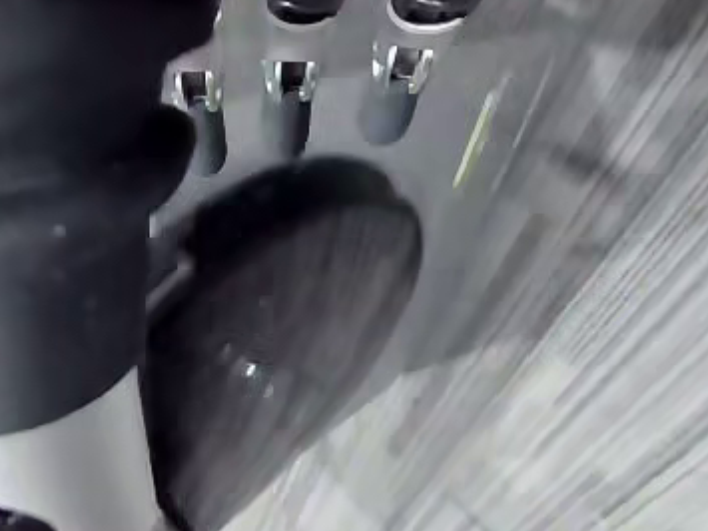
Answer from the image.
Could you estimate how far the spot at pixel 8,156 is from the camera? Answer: Approximately 4.8 centimeters
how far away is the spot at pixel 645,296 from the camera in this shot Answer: Approximately 71.3 centimeters
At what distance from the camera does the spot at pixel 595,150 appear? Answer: Approximately 67.8 centimeters
